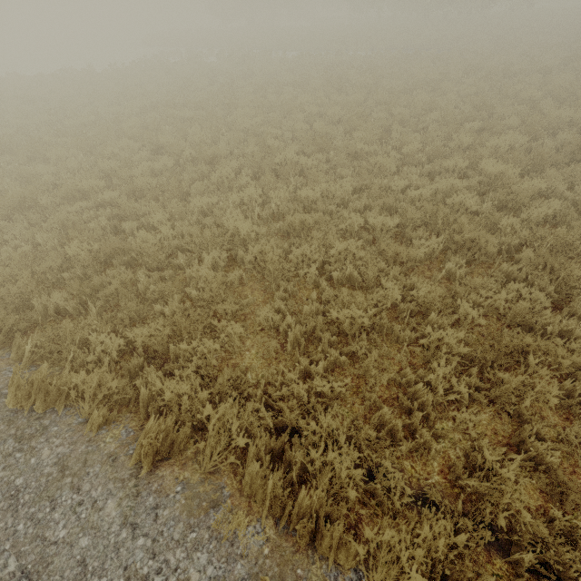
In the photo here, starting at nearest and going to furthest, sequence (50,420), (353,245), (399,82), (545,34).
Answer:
(50,420)
(353,245)
(399,82)
(545,34)

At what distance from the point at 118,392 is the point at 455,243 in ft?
20.3

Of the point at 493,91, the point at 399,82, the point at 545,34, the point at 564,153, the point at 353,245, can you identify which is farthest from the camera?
the point at 545,34

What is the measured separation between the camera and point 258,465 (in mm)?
3062

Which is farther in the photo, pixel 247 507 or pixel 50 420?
pixel 50 420

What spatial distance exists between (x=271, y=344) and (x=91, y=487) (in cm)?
240

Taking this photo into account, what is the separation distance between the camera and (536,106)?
961cm

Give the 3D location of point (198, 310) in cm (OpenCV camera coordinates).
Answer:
(-139, 31, 438)

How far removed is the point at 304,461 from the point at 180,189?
6825 millimetres

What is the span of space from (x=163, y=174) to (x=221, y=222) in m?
3.17

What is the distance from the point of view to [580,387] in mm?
3445

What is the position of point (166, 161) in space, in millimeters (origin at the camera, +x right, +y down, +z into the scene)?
(-3512, -3667, 8234)

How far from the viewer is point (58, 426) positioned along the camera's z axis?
3258 millimetres

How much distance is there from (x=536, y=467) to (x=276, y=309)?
146 inches

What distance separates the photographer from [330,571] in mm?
2449

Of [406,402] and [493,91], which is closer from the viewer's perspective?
[406,402]

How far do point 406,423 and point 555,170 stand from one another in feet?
25.6

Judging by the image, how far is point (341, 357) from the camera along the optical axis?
167 inches

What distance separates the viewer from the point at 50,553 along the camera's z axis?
2469 millimetres

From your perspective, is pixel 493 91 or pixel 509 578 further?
pixel 493 91

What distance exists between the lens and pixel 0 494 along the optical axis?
279 centimetres

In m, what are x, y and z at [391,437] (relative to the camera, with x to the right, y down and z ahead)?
(1.20, 1.74, 3.44)

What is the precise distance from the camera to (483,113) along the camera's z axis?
10.0m
